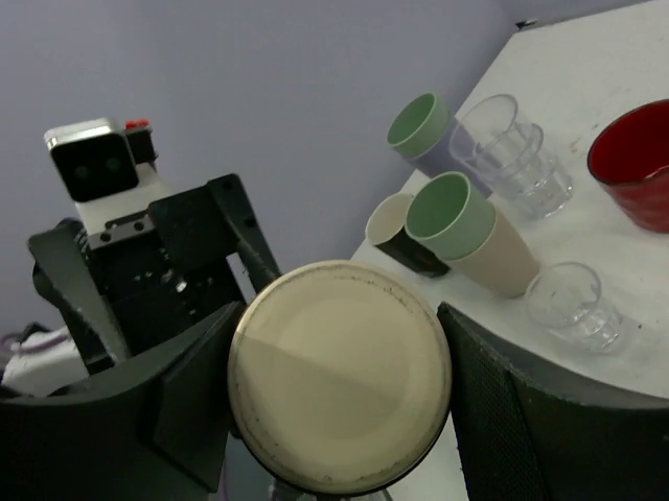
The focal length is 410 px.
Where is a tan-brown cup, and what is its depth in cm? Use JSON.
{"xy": [503, 265], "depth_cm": 41.3}
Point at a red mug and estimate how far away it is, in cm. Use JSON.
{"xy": [628, 157], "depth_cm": 38.4}
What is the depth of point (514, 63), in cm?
71.0
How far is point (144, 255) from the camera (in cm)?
25.3
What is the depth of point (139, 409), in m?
0.074
